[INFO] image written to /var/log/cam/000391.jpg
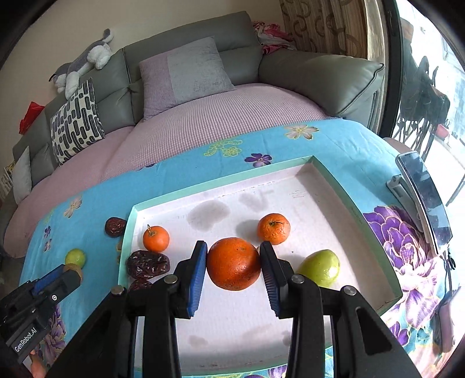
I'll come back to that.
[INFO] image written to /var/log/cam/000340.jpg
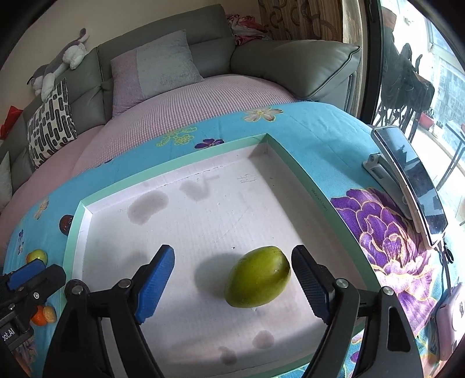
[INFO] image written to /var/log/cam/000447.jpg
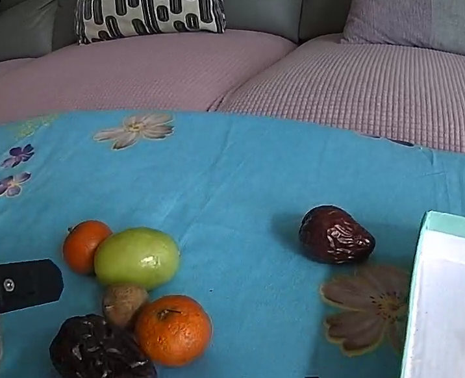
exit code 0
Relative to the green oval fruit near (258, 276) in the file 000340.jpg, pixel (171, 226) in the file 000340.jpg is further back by 7.8 cm.
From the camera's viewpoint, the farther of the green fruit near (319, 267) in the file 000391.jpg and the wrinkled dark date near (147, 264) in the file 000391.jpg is the wrinkled dark date.
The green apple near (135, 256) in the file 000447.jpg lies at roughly 21.5 cm from the camera.
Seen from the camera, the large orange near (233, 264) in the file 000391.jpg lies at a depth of 10.7 cm.
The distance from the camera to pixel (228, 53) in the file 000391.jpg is 70.3 cm.
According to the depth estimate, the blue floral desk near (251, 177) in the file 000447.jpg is 31.3 cm from the camera.
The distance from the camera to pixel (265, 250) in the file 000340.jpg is 11.6 cm.
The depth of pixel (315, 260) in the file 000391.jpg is 14.1 cm.
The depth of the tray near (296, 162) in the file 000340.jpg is 17.6 cm.
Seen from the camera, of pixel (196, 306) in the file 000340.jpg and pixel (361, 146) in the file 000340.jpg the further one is pixel (361, 146) in the file 000340.jpg.
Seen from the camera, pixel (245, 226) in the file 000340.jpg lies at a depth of 16.9 cm.
